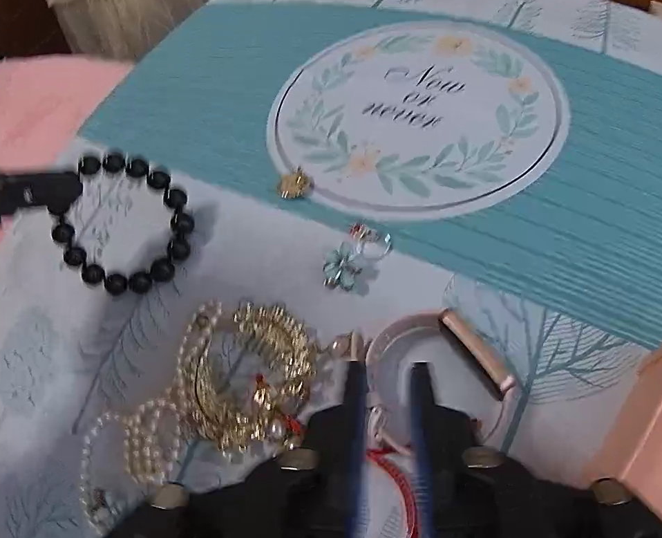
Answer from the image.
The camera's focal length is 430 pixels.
Question: From the camera's viewpoint, is point (441,138) closer in than point (215,381)?
a) Yes b) No
Answer: b

Question: From the camera's viewpoint, is point (443,292) closer in than point (533,41)?
a) Yes b) No
Answer: a

Question: From the camera's viewpoint, is point (339,92) closer in than point (572,202)?
a) No b) Yes
Answer: a

